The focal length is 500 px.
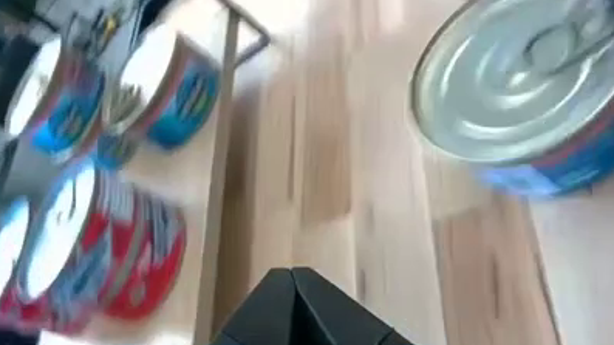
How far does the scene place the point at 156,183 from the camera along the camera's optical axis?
35.0 centimetres

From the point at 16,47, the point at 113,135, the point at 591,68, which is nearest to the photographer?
the point at 591,68

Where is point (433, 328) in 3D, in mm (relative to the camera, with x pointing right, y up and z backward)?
(55, -69, -224)

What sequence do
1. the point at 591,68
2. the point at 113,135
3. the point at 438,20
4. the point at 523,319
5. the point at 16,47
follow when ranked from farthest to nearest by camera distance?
the point at 16,47, the point at 113,135, the point at 438,20, the point at 523,319, the point at 591,68

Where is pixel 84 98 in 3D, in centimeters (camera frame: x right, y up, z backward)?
(-16.7, 5.6, -36.2)

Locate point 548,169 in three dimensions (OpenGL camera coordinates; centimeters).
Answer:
(8.7, 0.1, -19.3)

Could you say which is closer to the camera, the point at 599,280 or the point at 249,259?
the point at 599,280

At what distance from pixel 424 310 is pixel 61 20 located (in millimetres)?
5018

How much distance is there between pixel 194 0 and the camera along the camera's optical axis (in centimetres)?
56.4

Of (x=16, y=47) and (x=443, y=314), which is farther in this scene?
(x=16, y=47)

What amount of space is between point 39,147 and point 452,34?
0.308 metres

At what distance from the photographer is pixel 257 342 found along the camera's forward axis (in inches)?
2.70

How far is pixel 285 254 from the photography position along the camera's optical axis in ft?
0.991

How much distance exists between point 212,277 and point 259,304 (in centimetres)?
20.7

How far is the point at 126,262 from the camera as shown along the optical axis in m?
0.261

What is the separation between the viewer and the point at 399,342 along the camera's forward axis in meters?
0.071

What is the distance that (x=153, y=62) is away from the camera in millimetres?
333

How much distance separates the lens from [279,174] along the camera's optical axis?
339 millimetres

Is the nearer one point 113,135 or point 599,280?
point 599,280

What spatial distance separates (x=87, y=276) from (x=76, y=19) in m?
4.721

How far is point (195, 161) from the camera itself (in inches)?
12.89

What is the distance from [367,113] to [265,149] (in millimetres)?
86

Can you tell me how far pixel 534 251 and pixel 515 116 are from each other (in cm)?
5.9
